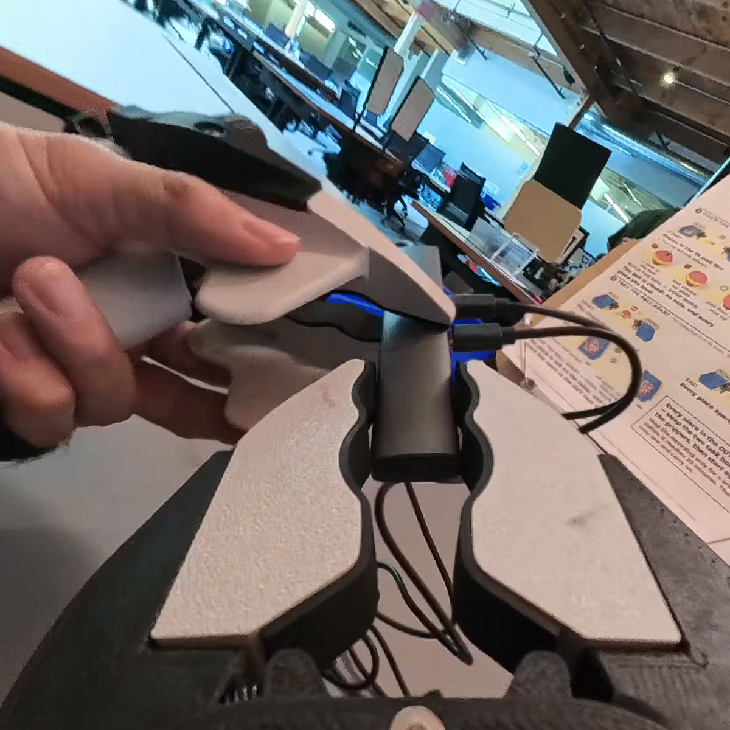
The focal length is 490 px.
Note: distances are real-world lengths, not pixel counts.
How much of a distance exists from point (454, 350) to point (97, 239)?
0.347 ft

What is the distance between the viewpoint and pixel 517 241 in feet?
7.039

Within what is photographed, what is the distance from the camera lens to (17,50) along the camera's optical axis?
62.9 centimetres

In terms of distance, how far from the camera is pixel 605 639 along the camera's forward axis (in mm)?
58

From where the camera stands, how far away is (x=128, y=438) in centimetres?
30.0

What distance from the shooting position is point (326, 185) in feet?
4.269

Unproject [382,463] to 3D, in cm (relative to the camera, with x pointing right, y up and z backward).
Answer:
(0.5, -2.3, -11.1)

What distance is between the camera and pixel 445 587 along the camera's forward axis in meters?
0.333

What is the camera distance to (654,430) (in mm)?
416

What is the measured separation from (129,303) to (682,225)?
56.6 centimetres

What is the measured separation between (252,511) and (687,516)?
42.2cm

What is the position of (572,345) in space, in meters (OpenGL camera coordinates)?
(0.216, 0.019, -0.485)

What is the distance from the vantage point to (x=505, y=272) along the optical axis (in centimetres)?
212.5

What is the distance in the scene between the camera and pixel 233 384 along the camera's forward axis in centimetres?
16.7

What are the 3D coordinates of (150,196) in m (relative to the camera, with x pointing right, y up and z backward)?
(-0.054, 0.043, -0.138)
